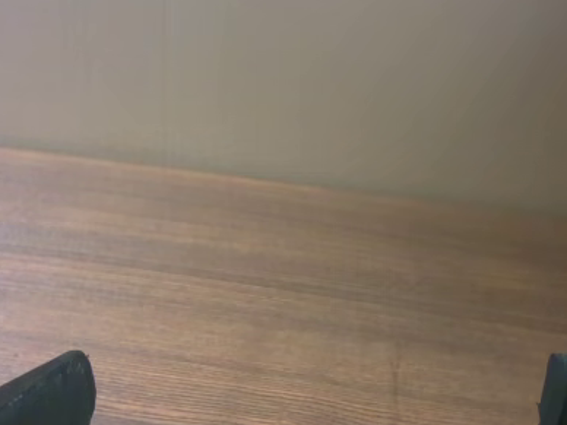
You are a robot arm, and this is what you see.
If I'm looking through this camera, how far away is the spot at (154, 120)?
Answer:
646mm.
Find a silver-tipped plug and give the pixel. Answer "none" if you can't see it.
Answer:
none
How far does the spot at (352, 215) lie from the point of view of this shot?
Answer:
574mm.
Where in the image can you see the beige wall? Answer "none" if you can't see it.
Answer:
(330, 59)
